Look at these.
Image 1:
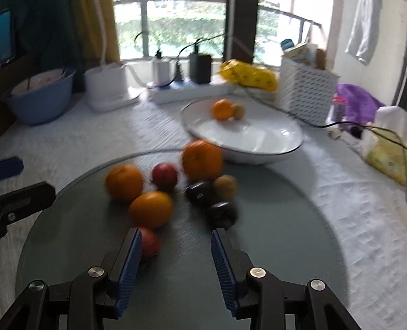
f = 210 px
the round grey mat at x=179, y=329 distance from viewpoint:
109 millimetres
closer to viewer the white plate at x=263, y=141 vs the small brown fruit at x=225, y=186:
The small brown fruit
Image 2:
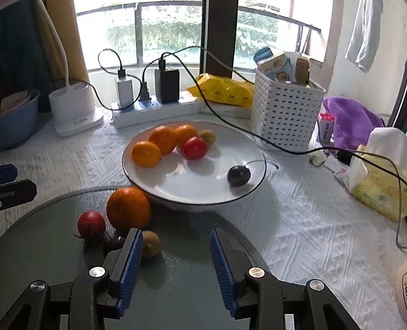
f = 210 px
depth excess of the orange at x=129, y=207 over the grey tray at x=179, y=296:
25 millimetres
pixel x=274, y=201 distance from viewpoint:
242 millimetres
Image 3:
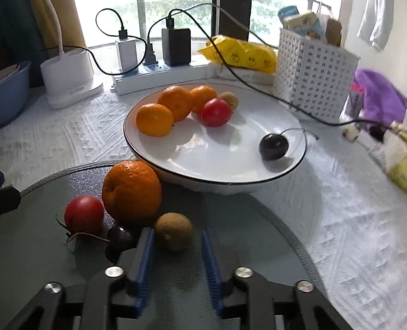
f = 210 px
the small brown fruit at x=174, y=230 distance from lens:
114 millimetres
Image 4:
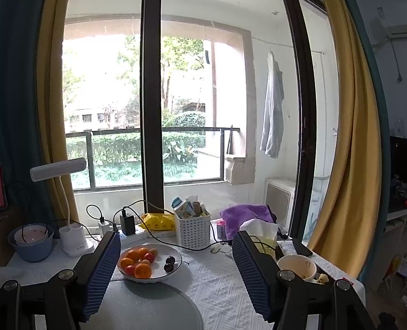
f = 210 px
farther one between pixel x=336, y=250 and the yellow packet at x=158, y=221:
Pixel x=336, y=250
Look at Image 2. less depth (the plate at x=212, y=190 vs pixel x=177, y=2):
The plate at x=212, y=190
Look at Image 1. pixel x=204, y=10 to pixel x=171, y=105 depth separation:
1108 millimetres
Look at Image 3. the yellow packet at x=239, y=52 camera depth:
311 millimetres
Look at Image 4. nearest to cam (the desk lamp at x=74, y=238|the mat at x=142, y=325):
The mat
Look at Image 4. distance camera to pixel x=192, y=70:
1822 millimetres
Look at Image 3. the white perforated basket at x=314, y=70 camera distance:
212 millimetres
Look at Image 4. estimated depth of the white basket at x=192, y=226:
592 millimetres
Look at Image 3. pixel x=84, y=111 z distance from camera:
258 millimetres
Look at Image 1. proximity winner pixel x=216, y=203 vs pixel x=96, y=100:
Pixel x=216, y=203
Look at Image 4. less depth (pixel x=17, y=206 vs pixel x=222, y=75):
Pixel x=17, y=206
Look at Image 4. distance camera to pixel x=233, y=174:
2396 millimetres
